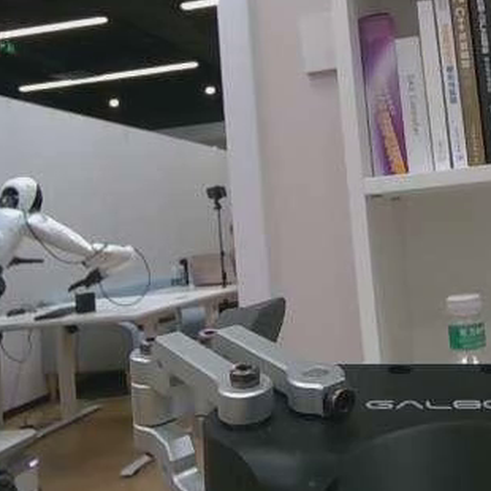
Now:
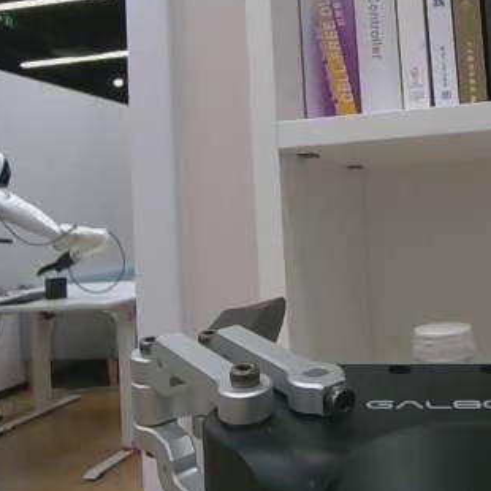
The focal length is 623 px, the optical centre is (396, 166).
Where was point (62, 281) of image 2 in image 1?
[90, 296]
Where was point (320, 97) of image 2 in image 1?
[382, 161]
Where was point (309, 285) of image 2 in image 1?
[380, 276]
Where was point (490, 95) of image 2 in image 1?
[486, 157]
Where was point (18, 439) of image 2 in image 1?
[51, 444]
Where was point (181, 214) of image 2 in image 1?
[268, 234]
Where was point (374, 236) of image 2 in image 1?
[407, 245]
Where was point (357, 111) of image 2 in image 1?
[405, 171]
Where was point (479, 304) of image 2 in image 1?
[481, 289]
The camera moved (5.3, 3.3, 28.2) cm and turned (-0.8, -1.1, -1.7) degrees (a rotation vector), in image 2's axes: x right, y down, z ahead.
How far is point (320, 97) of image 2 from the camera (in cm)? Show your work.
Same point in image 1: (382, 161)
Lens distortion: small
With the camera's turn undone = (382, 161) rotated by (0.8, 1.1, 1.7) degrees = (394, 152)
Parallax in x = 394 - 320 = 74 px
Pixels from centre = 394 - 396 = -2 px
Depth = (focal length * move right - pixels from centre * move ahead) / parallax = (623 * 5.3 - (-2) * 28.2) / 74 = (3301.9 - (-56.4)) / 74 = 3358.3 / 74 = 45.4 cm
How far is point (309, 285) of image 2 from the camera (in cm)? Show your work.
Same point in image 1: (380, 276)
Lens distortion: small
With the camera's turn undone = (380, 276) rotated by (0.8, 1.1, 1.7) degrees = (389, 267)
Parallax in x = 389 - 309 = 80 px
Pixels from centre = 389 - 396 = -7 px
Depth = (focal length * move right - pixels from centre * move ahead) / parallax = (623 * 5.3 - (-7) * 28.2) / 80 = (3301.9 - (-197.4)) / 80 = 3499.3 / 80 = 43.7 cm
